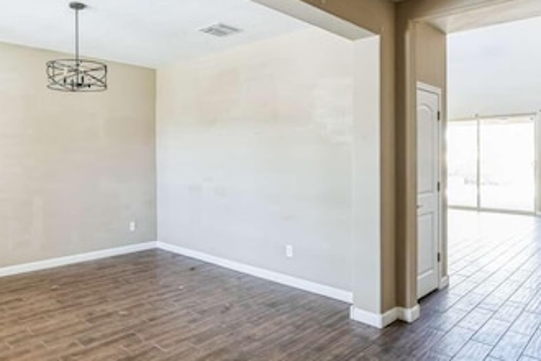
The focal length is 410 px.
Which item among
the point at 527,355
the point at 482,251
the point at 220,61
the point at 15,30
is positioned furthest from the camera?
the point at 482,251

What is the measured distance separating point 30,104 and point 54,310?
271 centimetres

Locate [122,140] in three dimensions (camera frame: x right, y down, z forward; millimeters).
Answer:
(-2305, -621, 5942)

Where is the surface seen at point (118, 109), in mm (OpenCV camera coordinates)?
(-2332, -1088, 5856)

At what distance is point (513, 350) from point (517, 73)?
735 centimetres

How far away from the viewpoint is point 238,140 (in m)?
5.32

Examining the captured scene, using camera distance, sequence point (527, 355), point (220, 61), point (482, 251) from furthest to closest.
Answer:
point (482, 251), point (220, 61), point (527, 355)

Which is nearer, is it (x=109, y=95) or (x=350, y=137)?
(x=350, y=137)

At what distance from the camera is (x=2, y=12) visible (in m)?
3.59

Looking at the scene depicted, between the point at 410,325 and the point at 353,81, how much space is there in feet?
7.35

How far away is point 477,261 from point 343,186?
2882mm

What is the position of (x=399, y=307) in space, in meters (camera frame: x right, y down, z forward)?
(1.11, 1.13, 3.96)

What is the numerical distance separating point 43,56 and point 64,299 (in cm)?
311

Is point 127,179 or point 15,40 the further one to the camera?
point 127,179

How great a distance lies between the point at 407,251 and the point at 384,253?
284mm

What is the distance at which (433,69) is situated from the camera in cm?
458

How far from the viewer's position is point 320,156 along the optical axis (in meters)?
4.58

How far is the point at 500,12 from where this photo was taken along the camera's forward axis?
3.94 metres

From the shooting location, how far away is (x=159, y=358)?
302cm

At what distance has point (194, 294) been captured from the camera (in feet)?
14.4

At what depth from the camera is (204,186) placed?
227 inches

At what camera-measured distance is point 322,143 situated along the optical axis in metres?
4.55

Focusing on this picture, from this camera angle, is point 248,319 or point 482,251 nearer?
point 248,319
